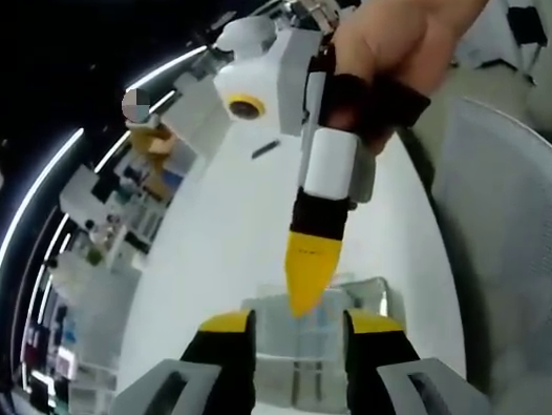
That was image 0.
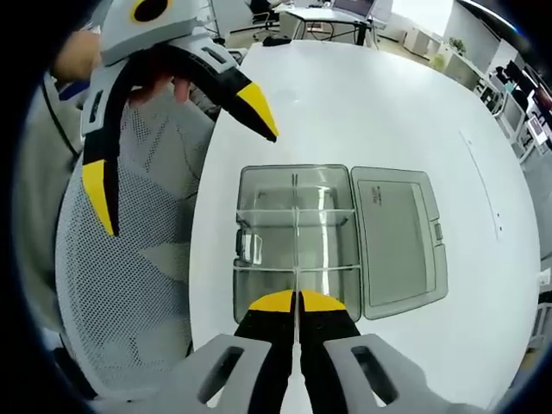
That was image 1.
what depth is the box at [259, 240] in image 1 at It's 21.0 centimetres away.
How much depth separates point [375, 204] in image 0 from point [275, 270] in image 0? by 5.9 centimetres
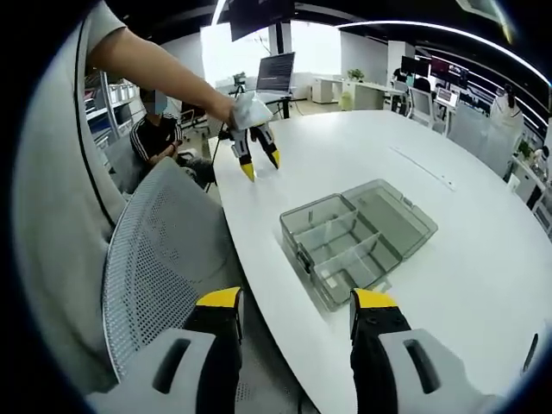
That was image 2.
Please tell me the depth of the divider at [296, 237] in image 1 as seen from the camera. 21.0 centimetres.
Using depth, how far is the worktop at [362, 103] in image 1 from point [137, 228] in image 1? Estimated: 43.4 centimetres.
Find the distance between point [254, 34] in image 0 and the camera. Estimated at 11.8 centimetres.
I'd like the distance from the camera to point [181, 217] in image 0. 96.1 centimetres from the camera.
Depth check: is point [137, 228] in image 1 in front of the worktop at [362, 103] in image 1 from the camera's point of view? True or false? True
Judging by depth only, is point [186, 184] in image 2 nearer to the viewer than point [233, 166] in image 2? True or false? True
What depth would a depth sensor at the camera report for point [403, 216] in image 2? Its depth is about 29.5 centimetres.
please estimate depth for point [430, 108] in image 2 I'd estimate 140.1 centimetres.
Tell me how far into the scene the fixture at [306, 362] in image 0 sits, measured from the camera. Estimated at 23.4 centimetres.
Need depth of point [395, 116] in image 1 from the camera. About 28.7 centimetres.
